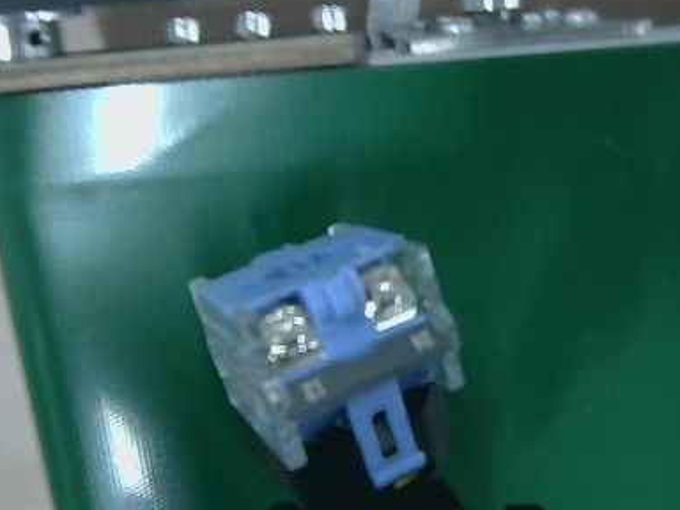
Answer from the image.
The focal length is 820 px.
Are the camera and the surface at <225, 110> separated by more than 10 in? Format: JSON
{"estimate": false}
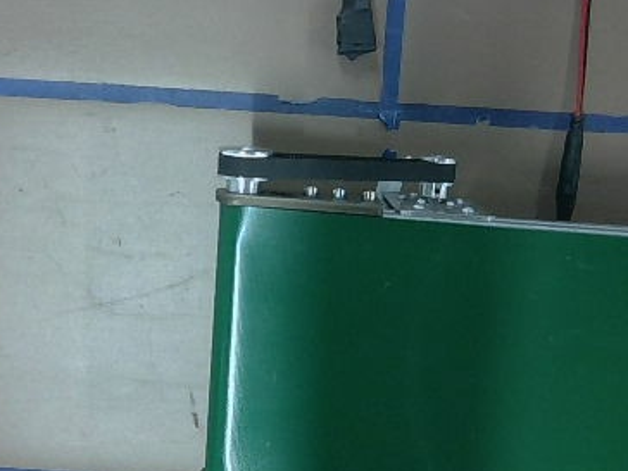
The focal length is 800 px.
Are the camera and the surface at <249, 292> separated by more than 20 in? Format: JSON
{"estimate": false}
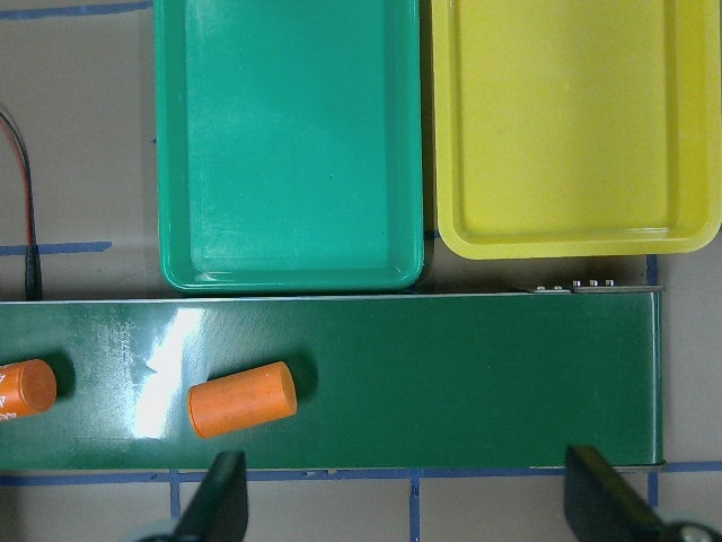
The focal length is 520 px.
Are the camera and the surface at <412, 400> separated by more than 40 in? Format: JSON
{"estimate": false}
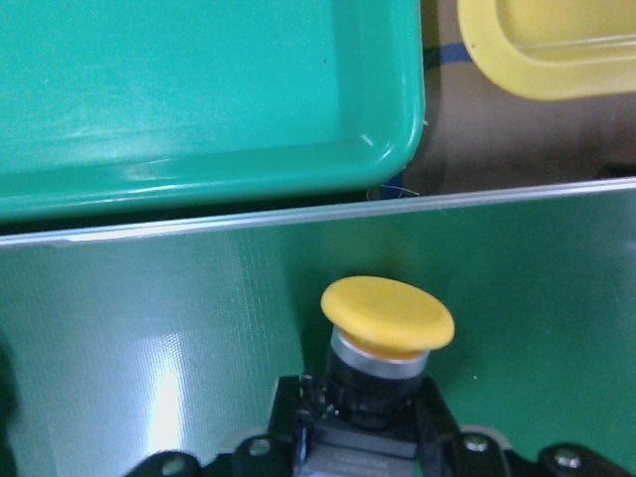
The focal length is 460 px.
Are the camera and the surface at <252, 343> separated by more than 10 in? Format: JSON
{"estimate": false}
